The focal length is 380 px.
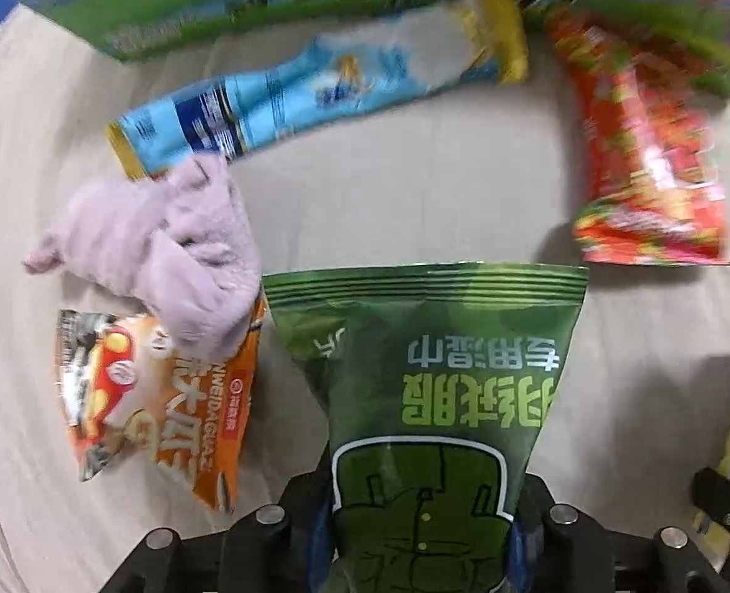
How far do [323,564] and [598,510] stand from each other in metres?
0.117

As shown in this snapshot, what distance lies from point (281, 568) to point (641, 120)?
0.192m

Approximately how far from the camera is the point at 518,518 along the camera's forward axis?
0.217 feet

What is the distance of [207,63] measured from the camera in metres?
0.143

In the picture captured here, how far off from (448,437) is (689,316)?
0.416 ft

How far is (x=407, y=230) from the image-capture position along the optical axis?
129 millimetres

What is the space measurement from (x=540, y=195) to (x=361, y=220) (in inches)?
2.59

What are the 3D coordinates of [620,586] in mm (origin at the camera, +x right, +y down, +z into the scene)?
(52, 60, 48)

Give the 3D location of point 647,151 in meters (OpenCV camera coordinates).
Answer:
(0.110, -0.064, 0.115)

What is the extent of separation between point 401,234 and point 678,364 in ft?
0.401

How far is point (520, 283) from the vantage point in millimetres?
76

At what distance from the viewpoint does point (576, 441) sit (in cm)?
11.7

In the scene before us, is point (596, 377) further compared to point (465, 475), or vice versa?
point (596, 377)

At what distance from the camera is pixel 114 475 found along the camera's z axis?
0.461 ft

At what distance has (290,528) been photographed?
0.069m

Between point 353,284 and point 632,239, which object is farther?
point 632,239

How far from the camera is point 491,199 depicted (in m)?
0.128

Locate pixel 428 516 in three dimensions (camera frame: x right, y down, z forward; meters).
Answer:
(0.012, 0.044, 0.067)

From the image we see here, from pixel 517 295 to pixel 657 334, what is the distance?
0.091 metres

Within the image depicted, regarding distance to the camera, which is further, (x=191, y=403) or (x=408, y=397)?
(x=191, y=403)

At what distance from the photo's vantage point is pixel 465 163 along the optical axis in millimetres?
130
